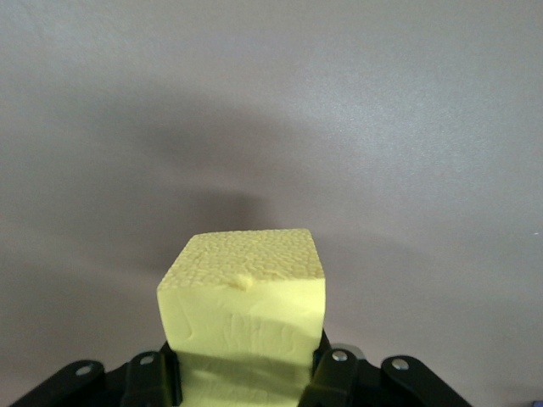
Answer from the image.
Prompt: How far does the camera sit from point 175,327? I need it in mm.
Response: 113 millimeters

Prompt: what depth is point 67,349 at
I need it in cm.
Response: 29 centimeters

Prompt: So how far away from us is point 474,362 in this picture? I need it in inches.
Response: 10 inches

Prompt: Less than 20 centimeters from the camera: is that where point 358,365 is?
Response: yes

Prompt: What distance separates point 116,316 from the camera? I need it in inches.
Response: 11 inches

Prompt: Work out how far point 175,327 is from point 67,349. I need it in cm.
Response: 24 centimeters

